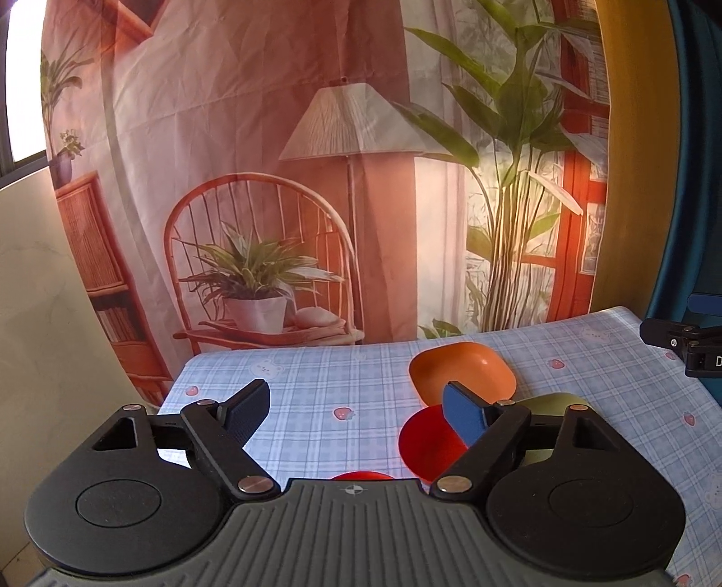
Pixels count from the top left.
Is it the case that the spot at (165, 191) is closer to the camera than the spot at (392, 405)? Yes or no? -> No
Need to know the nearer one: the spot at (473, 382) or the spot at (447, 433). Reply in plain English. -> The spot at (447, 433) is closer.
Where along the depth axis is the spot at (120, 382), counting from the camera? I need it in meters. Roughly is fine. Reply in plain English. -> It's roughly 0.90 m from the lens.
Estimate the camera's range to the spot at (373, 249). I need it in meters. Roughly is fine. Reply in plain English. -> Close to 0.61 m.
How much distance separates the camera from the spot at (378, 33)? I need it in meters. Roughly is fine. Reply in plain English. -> 0.41 m or so.
